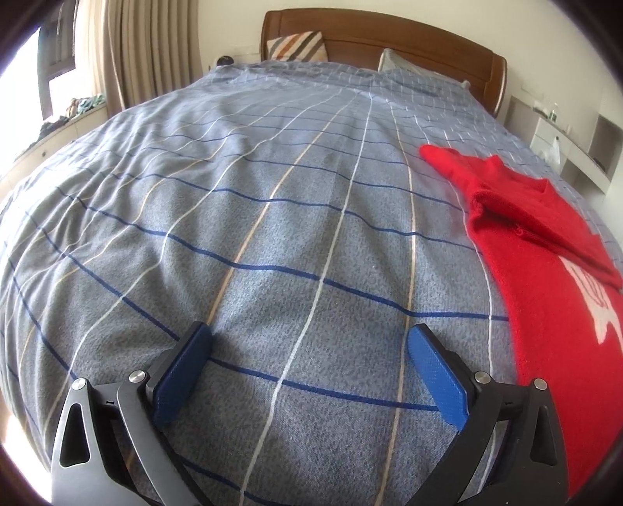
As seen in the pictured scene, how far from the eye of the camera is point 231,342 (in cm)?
8.7

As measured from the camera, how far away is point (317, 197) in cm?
15.4

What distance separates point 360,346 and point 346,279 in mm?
33

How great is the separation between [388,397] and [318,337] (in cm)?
3.6

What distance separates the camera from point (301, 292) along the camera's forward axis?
0.102 m

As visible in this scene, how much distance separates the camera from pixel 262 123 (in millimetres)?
269

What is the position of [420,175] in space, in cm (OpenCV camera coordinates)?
(10.4, -7.7, 19.7)

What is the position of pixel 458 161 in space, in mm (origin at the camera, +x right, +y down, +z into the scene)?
(150, -97, 193)

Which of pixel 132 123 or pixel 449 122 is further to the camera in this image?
pixel 449 122

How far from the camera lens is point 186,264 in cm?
11.3

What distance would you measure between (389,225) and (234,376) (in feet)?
0.385

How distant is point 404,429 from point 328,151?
0.221 meters

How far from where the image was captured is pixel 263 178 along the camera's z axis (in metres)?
0.169

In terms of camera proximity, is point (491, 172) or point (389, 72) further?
point (389, 72)

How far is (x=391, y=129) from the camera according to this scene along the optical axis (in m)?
0.309

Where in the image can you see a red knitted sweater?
[545, 280]

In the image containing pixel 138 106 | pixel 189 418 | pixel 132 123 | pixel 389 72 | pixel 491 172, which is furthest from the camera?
pixel 389 72

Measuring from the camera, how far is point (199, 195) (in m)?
0.153
